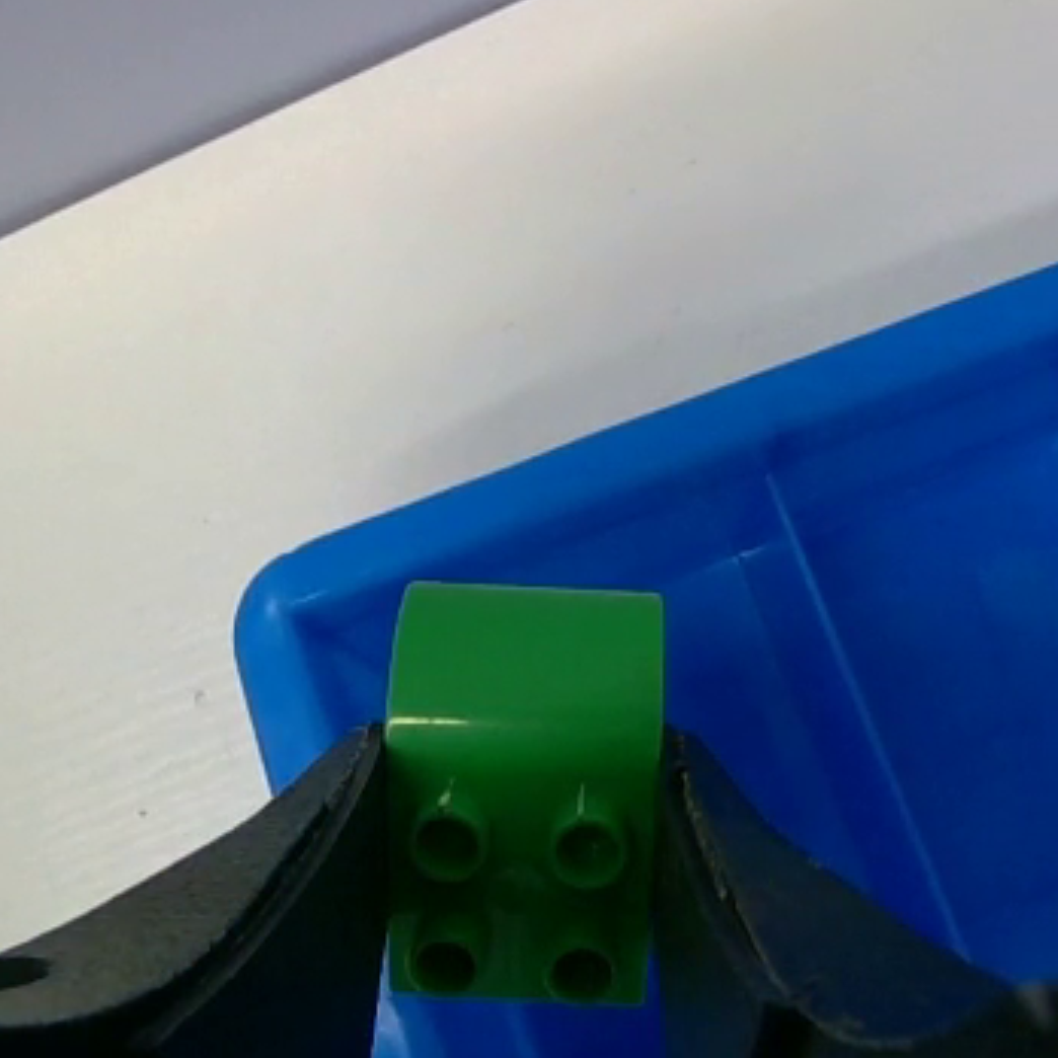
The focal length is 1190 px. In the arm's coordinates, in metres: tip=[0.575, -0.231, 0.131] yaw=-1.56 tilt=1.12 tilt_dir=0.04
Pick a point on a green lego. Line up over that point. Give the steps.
Green lego: pixel (524, 715)
Spot straight below the gripper: (523, 750)
Offset right in the picture ≈ 0.002 m
Offset up in the picture ≈ 0.002 m
Picture right, in the arm's axes = (cos(yaw), sin(yaw)) = (cos(-1.56), sin(-1.56)) = (0.011, -1.000)
Picture up, in the arm's axes = (-sin(yaw), cos(yaw)) = (1.000, 0.011)
Move = offset right × picture right + offset up × picture up = 0.002 × (0.011, -1.000) + 0.002 × (1.000, 0.011) = (0.002, -0.002) m
New position = tip + move = (0.575, -0.231) + (0.002, -0.002) = (0.577, -0.233) m
Distance to move = √(0.002² + (-0.002)²) = 0.003 m
Lined up already (within 0.02 m)? 0.003 < 0.02, so yes
